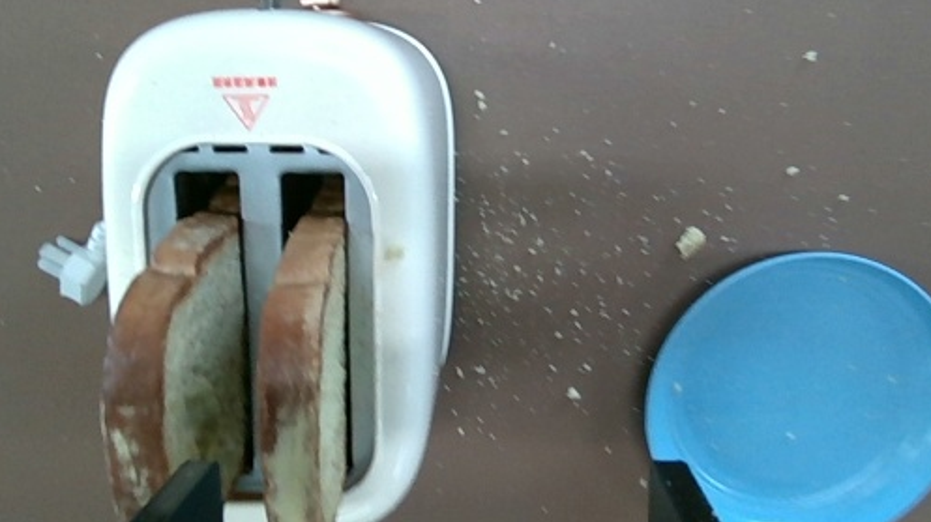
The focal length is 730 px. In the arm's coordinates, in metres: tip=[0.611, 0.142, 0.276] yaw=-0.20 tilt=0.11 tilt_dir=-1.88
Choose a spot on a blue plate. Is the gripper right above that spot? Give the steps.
Blue plate: pixel (808, 390)
Going straight down, the gripper lands at: (472, 210)
Error right in the picture ≈ 0.212 m
Error up in the picture ≈ -0.121 m
Picture right, in the arm's axes = (cos(yaw), sin(yaw)) = (cos(-0.20), sin(-0.20)) = (0.980, -0.199)
Picture up, in the arm's axes = (-sin(yaw), cos(yaw)) = (0.199, 0.980)
Move = error right × picture right + error up × picture up = 0.212 × (0.980, -0.199) + (-0.121) × (0.199, 0.980) = (0.184, -0.161) m
Goal = tip + move = (0.611, 0.142) + (0.184, -0.161) = (0.795, -0.019) m
Distance to move = √(0.184² + (-0.161)²) = 0.244 m
Lined up (within 0.02 m)? 0.244 ≥ 0.02, so no
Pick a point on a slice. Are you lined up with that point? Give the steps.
Slice: pixel (304, 317)
Going straight down, the gripper lands at: (472, 210)
Error right in the picture ≈ -0.046 m
Error up in the picture ≈ 0.015 m, ignoring height (the point only appears below the landing spot because of the viewpoint)
Picture right, in the arm's axes = (cos(yaw), sin(yaw)) = (cos(-0.20), sin(-0.20)) = (0.980, -0.199)
Picture up, in the arm's axes = (-sin(yaw), cos(yaw)) = (0.199, 0.980)
Move = error right × picture right + error up × picture up = -0.046 × (0.980, -0.199) + 0.015 × (0.199, 0.980) = (-0.042, 0.024) m
Goal = tip + move = (0.611, 0.142) + (-0.042, 0.024) = (0.569, 0.166) m
Distance to move = √((-0.042)² + 0.024²) = 0.048 m
Lined up (within 0.02 m)? 0.048 ≥ 0.02, so no
